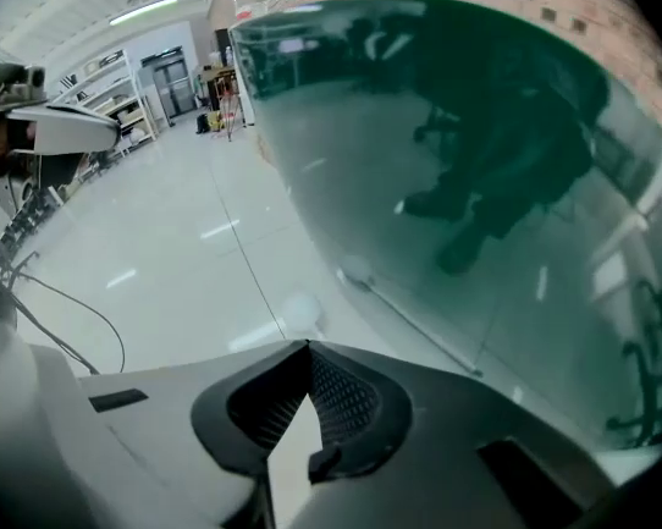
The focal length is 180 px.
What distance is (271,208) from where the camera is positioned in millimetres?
802

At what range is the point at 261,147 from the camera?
1.104 metres

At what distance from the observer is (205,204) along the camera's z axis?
821 millimetres

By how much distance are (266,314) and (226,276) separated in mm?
205

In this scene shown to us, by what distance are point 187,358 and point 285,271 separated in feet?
1.284

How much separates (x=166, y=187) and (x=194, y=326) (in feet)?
3.910

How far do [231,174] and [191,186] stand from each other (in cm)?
29.0

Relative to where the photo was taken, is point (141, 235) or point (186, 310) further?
point (141, 235)

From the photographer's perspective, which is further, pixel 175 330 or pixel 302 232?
pixel 302 232

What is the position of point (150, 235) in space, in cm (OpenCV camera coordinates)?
(-88.7, -12.7, 66.4)

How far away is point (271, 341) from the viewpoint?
461 millimetres

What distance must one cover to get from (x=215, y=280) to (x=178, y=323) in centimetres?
18.1

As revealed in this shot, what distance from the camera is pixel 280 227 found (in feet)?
2.371

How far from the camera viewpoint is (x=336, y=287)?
57.1cm

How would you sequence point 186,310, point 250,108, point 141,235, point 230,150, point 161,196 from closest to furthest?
point 186,310 → point 141,235 → point 161,196 → point 250,108 → point 230,150

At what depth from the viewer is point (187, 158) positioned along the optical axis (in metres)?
1.316

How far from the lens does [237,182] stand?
96.1 centimetres

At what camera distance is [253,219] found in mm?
750

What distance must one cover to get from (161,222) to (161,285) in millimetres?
451

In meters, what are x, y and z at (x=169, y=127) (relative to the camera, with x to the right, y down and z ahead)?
(-4.270, -3.618, 3.048)

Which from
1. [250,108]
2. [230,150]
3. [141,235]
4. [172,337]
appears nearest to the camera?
[172,337]

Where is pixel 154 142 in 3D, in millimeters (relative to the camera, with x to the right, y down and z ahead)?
(-3259, -2239, 2092)

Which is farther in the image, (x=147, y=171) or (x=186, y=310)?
(x=147, y=171)
